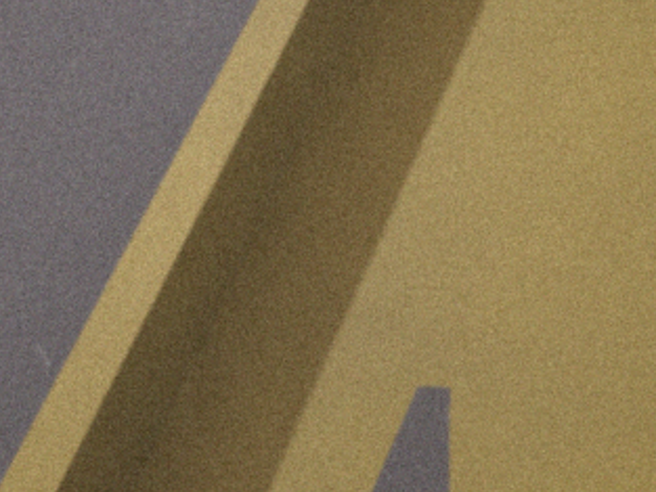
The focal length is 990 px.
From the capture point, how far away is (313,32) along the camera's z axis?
164 mm

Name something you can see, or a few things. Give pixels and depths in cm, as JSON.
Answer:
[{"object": "tray", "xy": [648, 256], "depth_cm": 15.9}]

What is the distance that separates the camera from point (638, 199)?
0.161 m

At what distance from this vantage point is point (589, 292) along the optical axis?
0.159m

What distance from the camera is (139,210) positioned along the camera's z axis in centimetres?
18.4

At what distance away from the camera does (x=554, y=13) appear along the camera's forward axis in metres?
0.174

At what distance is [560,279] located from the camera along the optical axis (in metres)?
0.161

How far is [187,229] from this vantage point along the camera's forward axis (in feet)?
0.492

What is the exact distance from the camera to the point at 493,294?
0.162 m
